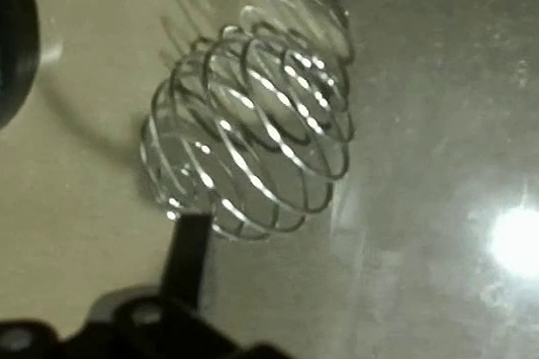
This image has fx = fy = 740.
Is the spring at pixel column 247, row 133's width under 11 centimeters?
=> yep
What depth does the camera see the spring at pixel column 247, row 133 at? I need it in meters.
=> 0.219 meters
